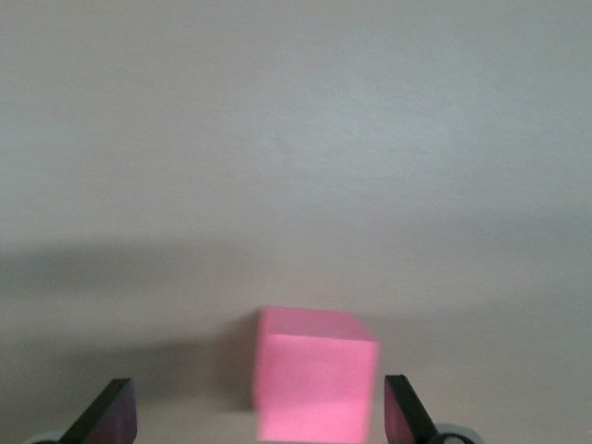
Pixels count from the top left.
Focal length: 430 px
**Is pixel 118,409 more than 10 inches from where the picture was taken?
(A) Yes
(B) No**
B

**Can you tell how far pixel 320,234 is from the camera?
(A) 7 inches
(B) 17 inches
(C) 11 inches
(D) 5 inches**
C

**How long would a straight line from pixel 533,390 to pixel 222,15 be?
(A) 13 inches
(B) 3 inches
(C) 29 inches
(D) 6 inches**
A

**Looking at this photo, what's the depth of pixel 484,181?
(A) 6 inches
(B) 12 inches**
B

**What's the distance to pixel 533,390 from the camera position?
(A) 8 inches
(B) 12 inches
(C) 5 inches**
B

